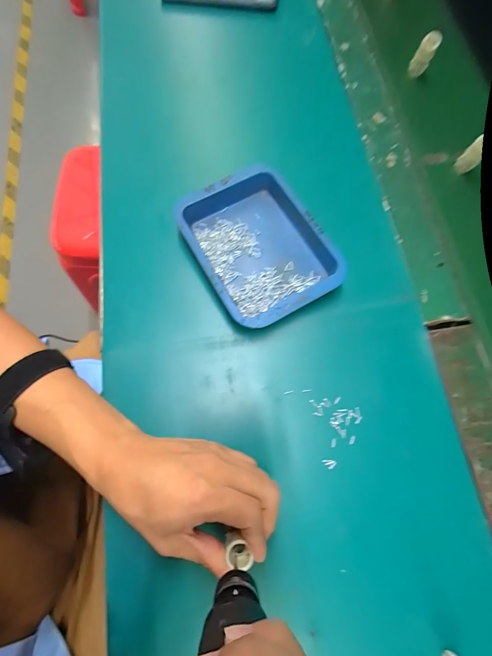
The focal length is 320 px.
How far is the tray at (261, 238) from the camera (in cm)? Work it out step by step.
Edge pixels: (221, 180), (297, 309)
Physical size ~ 14.9 cm
Size in the image = sqrt((297 - 221)**2 + (309 - 180)**2) = 150 px
Distance = focal length * physical size / size in the image = 320 * 14.9 / 150 = 31.8 cm
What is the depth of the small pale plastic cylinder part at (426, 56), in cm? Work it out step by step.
Edge pixels: (437, 30), (411, 78)
Physical size ~ 6.9 cm
Size in the image = sqrt((437 - 411)**2 + (78 - 30)**2) = 55 px
Distance = focal length * physical size / size in the image = 320 * 6.9 / 55 = 40.1 cm
